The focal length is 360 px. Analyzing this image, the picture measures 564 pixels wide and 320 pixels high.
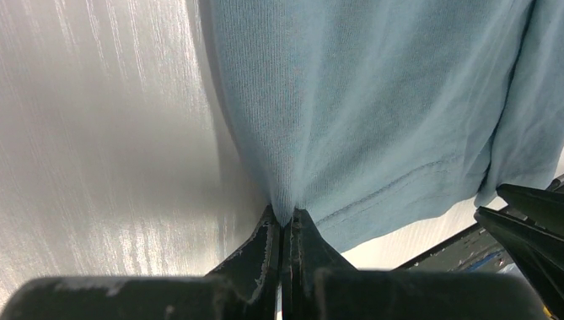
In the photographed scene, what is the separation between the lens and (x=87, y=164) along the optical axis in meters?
0.100

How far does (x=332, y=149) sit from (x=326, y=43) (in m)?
0.044

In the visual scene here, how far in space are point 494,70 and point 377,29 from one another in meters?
0.094

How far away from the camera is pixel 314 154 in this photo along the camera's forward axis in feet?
0.463

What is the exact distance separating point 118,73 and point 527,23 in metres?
0.189

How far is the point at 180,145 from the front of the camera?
11.2 cm

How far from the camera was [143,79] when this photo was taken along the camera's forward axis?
97 millimetres

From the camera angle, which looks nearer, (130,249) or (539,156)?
(130,249)

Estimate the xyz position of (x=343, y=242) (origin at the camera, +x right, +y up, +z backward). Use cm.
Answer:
(3.2, -4.3, -18.7)

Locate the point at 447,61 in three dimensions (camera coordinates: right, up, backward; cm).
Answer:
(7.1, 4.2, -15.4)

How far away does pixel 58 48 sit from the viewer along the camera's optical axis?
0.084m

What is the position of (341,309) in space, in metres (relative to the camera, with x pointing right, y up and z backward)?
(0.005, -0.013, -0.031)

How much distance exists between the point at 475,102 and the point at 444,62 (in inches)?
1.89

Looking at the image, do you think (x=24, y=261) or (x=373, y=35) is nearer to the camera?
(x=24, y=261)

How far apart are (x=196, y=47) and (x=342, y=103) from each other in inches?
2.33

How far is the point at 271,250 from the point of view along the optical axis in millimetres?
95

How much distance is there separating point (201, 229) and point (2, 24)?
0.083m

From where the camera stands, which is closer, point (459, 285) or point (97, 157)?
point (459, 285)

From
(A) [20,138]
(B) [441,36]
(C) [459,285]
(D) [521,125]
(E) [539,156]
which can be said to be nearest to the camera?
(C) [459,285]

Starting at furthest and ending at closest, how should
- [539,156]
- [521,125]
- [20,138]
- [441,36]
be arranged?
[539,156] > [521,125] > [441,36] > [20,138]

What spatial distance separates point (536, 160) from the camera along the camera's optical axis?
235 mm

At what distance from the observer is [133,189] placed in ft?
0.365

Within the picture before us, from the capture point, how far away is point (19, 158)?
0.091 meters
